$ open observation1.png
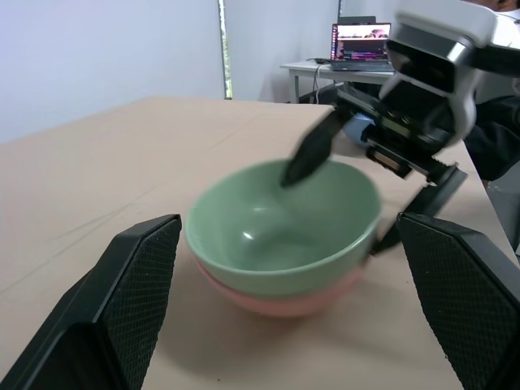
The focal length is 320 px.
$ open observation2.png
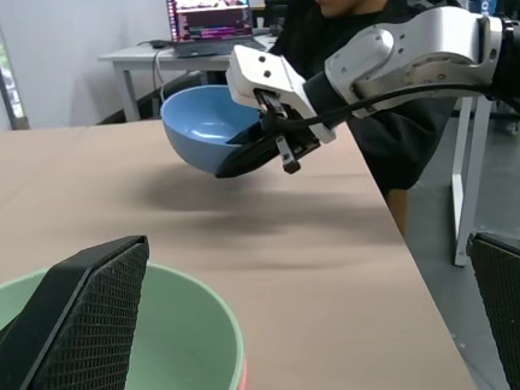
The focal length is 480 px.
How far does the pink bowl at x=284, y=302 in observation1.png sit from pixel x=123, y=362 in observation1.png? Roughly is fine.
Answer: It's about 0.14 m.
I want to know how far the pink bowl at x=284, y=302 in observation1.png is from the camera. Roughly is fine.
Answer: Its depth is about 0.19 m.
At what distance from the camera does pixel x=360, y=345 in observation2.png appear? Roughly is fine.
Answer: 0.29 m.
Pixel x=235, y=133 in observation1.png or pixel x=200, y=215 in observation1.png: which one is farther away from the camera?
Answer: Pixel x=235, y=133 in observation1.png.
